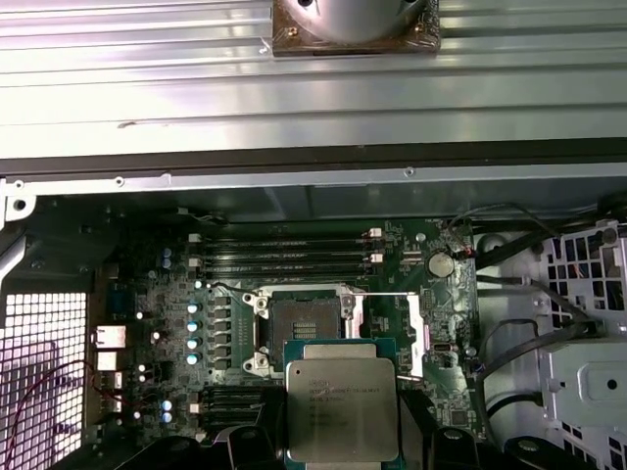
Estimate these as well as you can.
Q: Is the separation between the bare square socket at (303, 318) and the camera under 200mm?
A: no
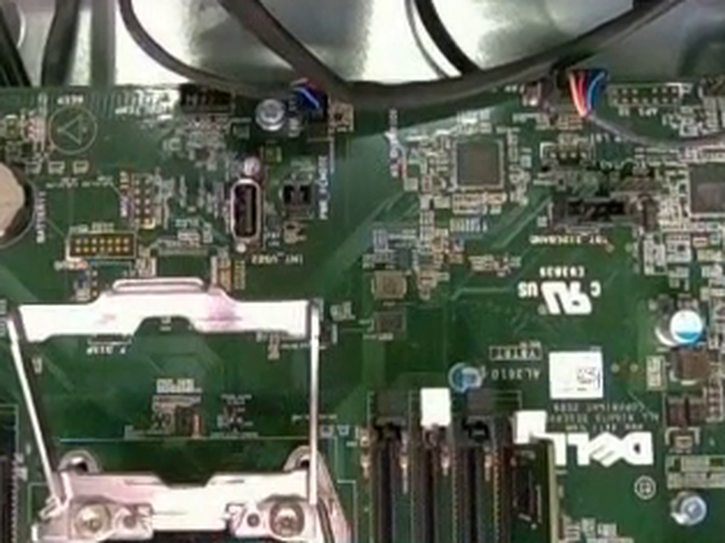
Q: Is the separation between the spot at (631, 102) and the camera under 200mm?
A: no
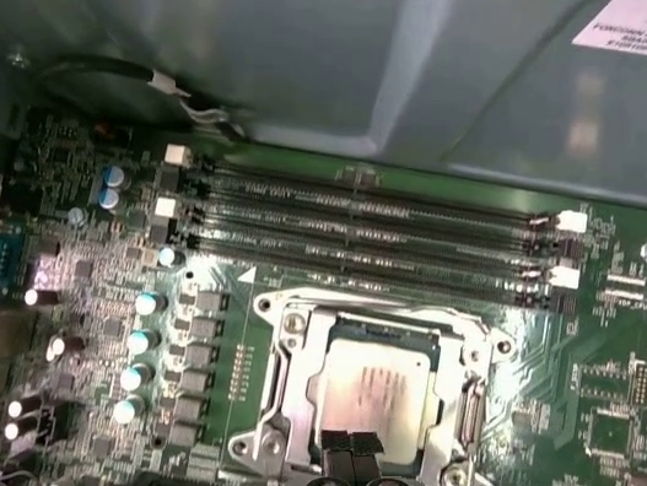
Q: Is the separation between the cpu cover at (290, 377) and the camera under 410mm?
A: yes
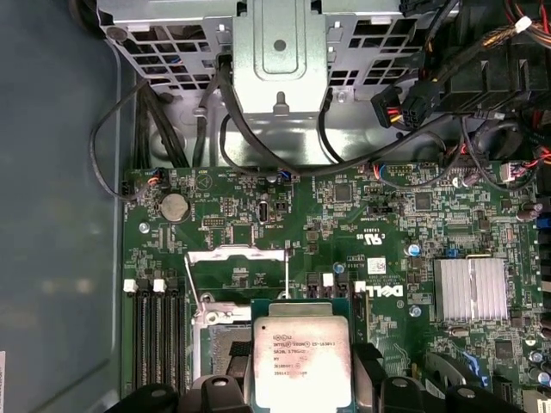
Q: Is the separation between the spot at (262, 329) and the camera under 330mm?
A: yes
